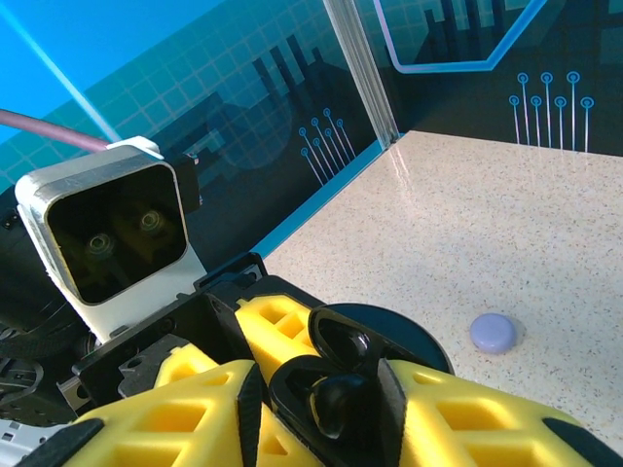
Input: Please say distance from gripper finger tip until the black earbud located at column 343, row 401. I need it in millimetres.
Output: approx 10 millimetres
